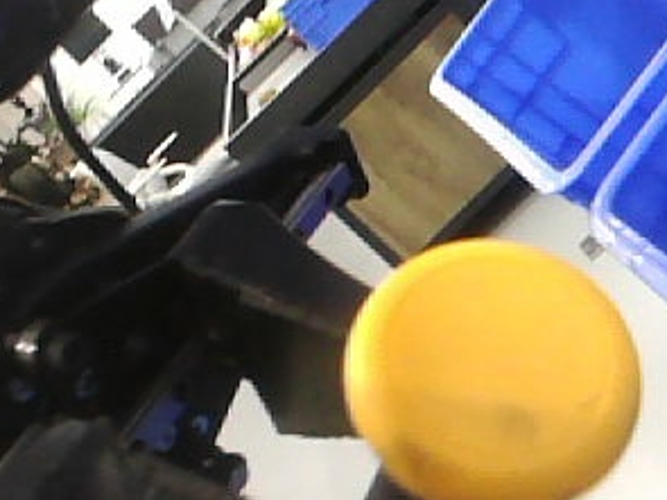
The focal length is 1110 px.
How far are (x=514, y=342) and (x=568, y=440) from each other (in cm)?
1.5

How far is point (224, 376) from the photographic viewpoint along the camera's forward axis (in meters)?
0.242

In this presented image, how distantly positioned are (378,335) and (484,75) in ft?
2.806

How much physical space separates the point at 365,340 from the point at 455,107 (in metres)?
0.736

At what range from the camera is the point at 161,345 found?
23.4 cm

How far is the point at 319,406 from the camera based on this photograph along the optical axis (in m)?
0.231

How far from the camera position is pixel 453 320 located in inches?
5.85

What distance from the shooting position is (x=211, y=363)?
23.8 cm

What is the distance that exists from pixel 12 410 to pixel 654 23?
866mm

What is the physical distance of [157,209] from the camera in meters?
0.239

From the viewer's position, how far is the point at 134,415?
227 mm

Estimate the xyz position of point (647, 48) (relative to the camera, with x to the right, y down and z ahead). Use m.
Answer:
(0.283, -0.181, 0.979)

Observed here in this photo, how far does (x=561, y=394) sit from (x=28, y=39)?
14.4cm

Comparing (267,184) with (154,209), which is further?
(267,184)

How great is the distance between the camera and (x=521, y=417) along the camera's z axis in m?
0.141

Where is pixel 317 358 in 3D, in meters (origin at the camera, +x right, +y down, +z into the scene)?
(-0.003, 0.021, 0.220)

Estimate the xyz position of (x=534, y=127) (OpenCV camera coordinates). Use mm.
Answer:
(182, -110, 990)

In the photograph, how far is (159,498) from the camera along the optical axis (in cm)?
19.2

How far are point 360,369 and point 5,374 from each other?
92mm
